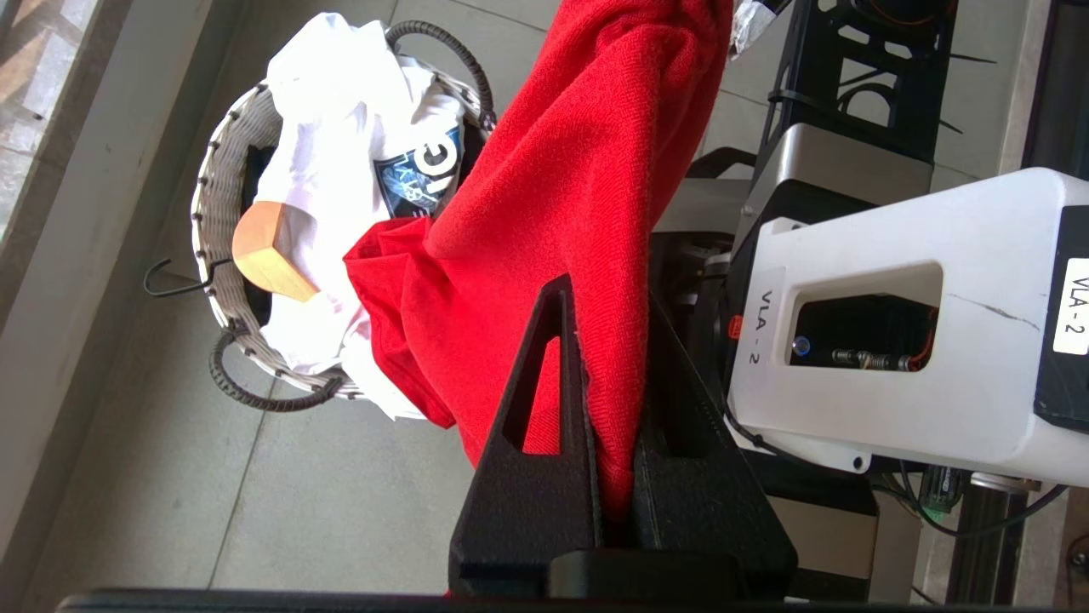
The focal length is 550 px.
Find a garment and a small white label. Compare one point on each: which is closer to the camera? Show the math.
Garment: pixel (368, 150), depth ~ 59.8 cm
Small white label: pixel (1072, 329), depth ~ 22.6 cm
Depths: 22.6 < 59.8
Answer: small white label
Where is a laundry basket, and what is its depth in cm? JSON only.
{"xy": [248, 128], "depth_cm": 62.5}
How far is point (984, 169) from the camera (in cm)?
111.3
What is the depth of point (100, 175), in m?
0.753
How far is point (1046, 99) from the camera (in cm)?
110.8
